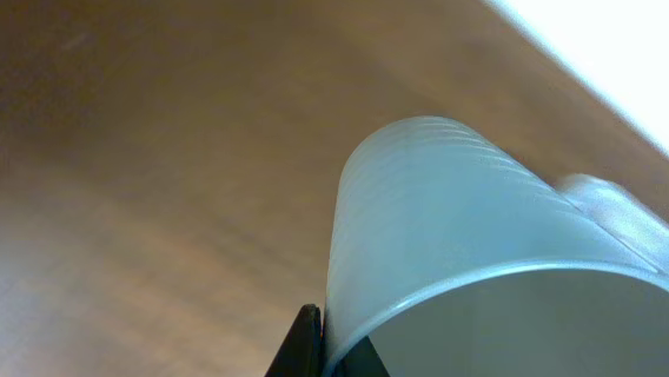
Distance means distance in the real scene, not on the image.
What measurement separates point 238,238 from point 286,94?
0.155 m

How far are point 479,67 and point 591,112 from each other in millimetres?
167

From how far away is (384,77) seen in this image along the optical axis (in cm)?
42.2

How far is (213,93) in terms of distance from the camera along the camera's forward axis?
14.93 inches

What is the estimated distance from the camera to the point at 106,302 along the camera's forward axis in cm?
35.1

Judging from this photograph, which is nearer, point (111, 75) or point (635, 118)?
point (111, 75)

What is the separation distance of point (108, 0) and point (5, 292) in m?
0.283

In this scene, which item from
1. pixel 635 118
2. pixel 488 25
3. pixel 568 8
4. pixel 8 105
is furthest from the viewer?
pixel 635 118

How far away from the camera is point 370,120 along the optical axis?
0.417 meters

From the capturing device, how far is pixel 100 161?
353 millimetres

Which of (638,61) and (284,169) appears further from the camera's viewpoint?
(638,61)

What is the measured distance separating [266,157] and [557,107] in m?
0.363

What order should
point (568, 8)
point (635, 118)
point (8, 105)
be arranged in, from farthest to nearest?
1. point (635, 118)
2. point (568, 8)
3. point (8, 105)

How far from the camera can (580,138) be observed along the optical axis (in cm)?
48.0

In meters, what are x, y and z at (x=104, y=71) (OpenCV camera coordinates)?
(-0.218, -0.111, 0.357)

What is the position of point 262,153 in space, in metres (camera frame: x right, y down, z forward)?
(-0.074, -0.035, 0.389)

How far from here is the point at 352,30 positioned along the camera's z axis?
41.5 cm

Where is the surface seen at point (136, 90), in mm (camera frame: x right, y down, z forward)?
(-190, -94, 362)

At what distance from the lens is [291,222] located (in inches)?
15.48

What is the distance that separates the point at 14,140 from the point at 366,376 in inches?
16.12

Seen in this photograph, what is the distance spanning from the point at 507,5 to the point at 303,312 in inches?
19.18

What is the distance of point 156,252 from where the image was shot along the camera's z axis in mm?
362

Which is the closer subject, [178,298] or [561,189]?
[178,298]
